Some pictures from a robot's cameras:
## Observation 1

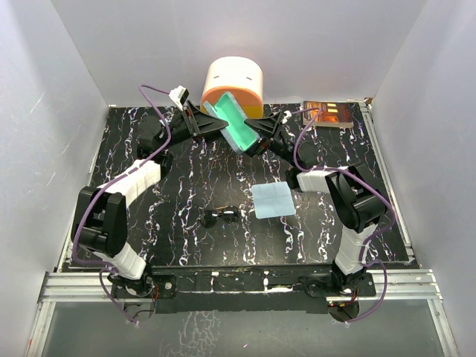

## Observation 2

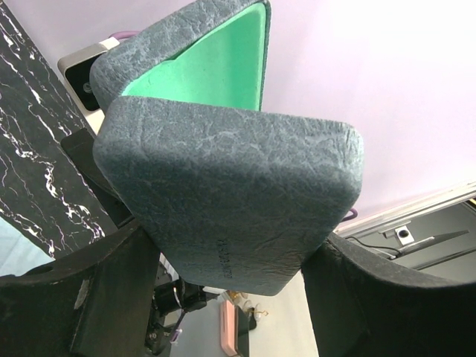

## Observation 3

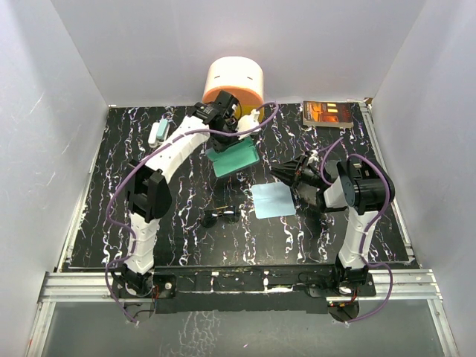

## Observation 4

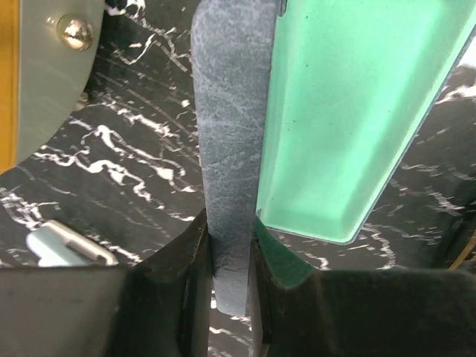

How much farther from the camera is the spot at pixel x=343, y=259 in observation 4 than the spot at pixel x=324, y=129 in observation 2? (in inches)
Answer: 9.3
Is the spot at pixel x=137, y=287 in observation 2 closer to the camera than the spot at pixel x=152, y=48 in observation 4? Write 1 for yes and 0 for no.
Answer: 1
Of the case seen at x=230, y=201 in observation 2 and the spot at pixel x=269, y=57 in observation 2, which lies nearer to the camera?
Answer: case seen at x=230, y=201 in observation 2
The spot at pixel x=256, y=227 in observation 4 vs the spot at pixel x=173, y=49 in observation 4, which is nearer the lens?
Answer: spot at pixel x=256, y=227 in observation 4
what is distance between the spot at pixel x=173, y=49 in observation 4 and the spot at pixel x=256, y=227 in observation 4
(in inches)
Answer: 7.6
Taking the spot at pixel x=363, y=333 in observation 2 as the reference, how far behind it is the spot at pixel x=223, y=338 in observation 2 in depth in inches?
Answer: 32.1
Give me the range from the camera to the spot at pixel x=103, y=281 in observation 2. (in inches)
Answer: 3.2
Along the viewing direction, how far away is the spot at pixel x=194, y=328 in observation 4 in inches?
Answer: 3.6
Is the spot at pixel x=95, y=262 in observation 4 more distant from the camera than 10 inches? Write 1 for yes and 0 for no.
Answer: 1
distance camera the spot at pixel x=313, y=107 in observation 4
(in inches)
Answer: 5.6
